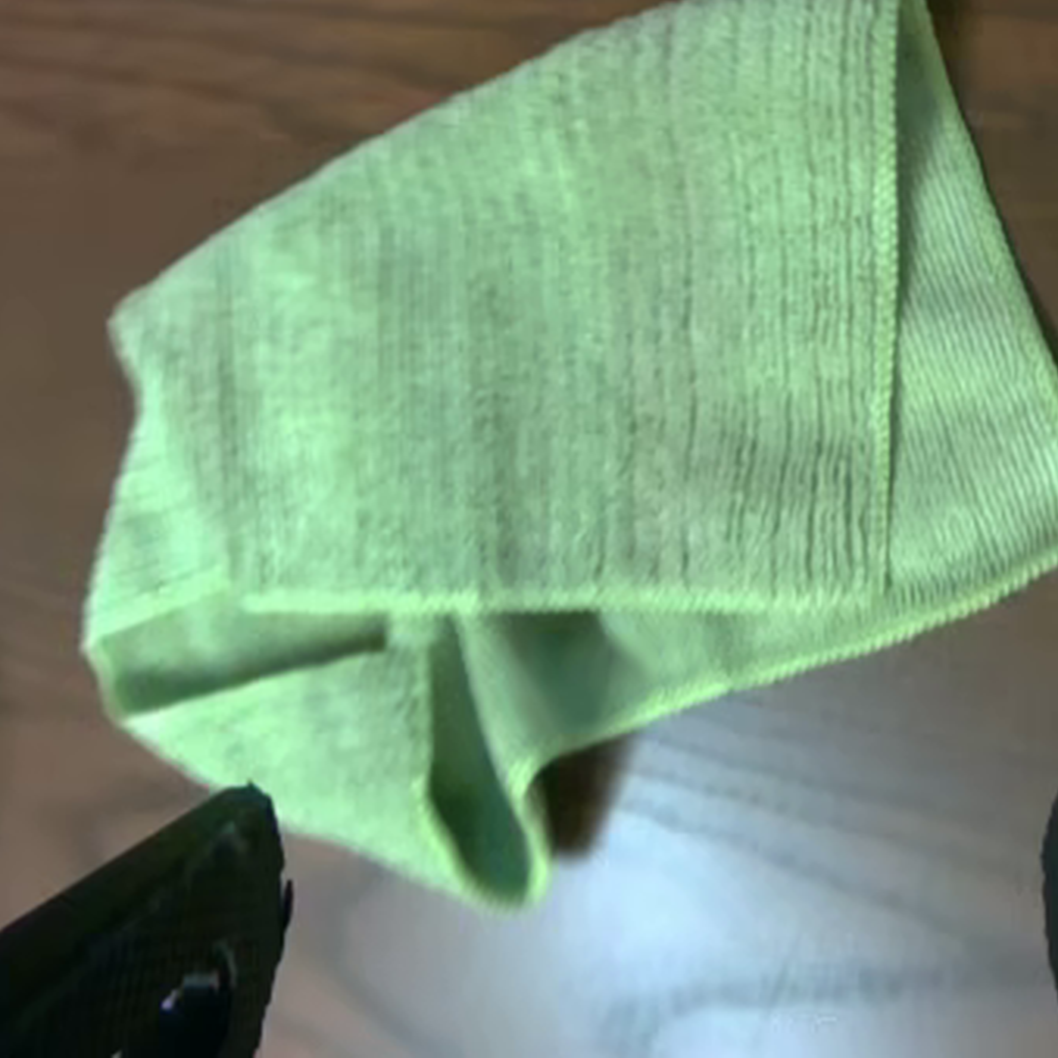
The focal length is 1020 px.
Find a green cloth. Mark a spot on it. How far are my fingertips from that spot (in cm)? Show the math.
Where the fingertips would meet: at (647, 863), depth: about 9.5 cm
Green cloth: at (607, 435), depth: about 24.6 cm
Forward = object depth - fingertip depth = 24.6 - 9.5 = 15.1 cm
Right of the fingertips: about -1.0 cm
Down from the fingertips: about -4.8 cm
Distance = sqrt(forward^2 + right^2 + down^2) = sqrt(15.1^2 + (-1.0)^2 + (-4.8)^2) = 15.9 cm
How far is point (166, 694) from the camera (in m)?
0.291
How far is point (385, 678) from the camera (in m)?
0.255
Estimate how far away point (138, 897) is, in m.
0.071
